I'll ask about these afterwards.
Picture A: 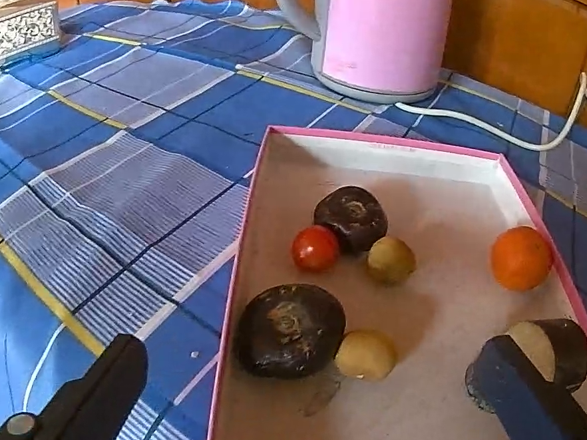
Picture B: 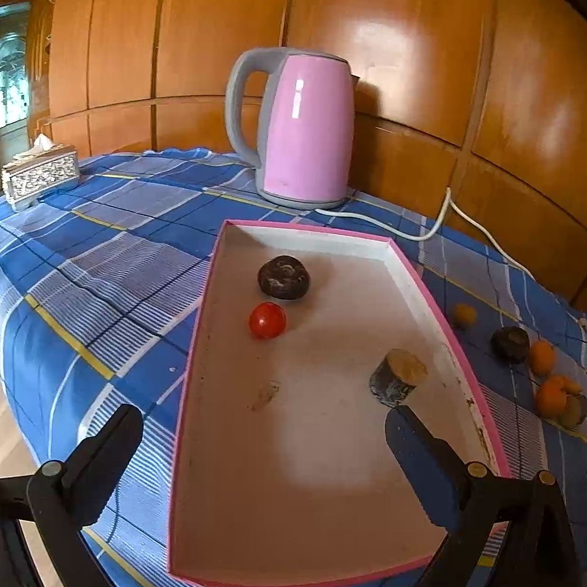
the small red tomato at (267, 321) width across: 0.027 m
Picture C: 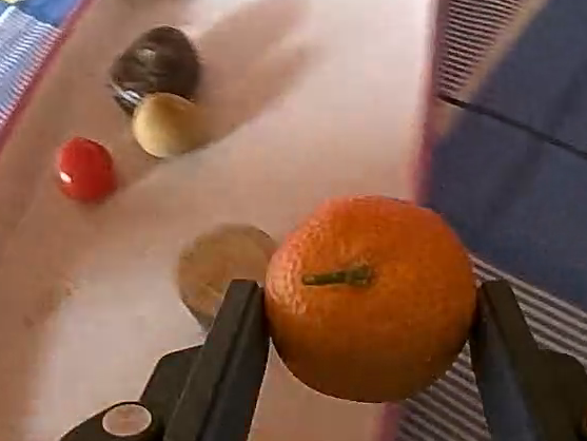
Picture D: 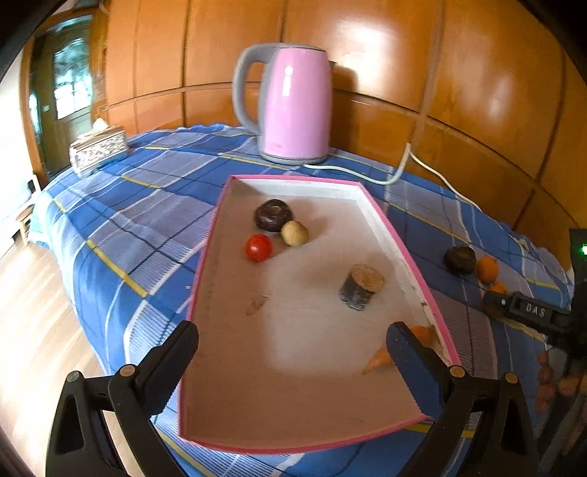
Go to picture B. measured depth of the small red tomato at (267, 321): 0.201 m
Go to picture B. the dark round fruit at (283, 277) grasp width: 0.044 m
